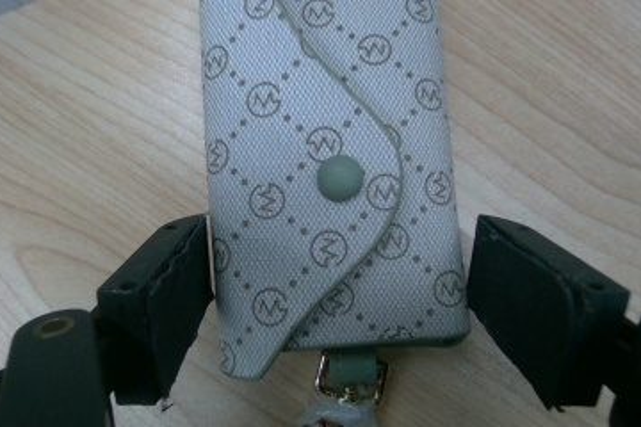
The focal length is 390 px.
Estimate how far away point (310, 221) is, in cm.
7.5
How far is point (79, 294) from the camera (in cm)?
11.5
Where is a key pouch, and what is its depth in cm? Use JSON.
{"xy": [337, 258], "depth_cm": 7.4}
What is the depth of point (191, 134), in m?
0.117
